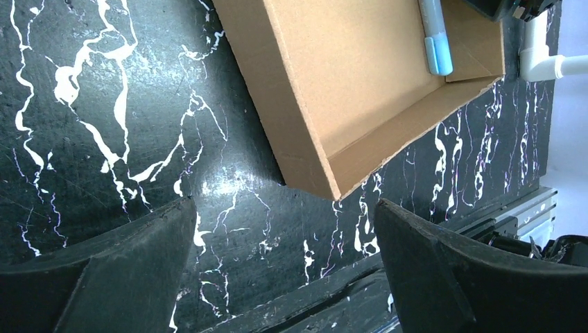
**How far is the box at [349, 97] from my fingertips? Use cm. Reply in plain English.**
About 16.4 centimetres from the box at [349, 97].

